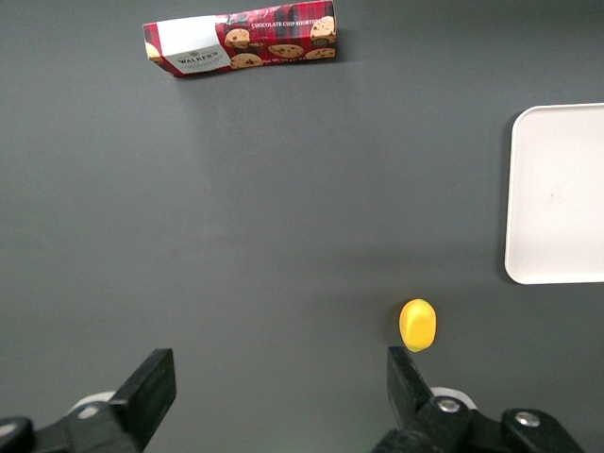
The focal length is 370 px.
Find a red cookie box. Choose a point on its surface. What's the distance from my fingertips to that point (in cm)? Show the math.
Where the fingertips would meet: pixel (277, 348), depth ≈ 16.3 cm
Red cookie box: pixel (241, 41), depth ≈ 44.7 cm
Ahead = object depth - fingertip depth = 44.7 - 16.3 = 28.4 cm
Right of the fingertips ≈ -6.6 cm
Down from the fingertips ≈ -28.6 cm
Total distance = √(ahead² + right² + down²) = √(28.4² + (-6.6)² + (-28.6)²) = 40.8 cm
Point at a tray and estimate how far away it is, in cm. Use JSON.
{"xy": [557, 193], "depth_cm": 54.3}
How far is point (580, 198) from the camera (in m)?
0.54
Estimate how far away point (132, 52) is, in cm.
52.9
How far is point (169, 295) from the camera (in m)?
0.59
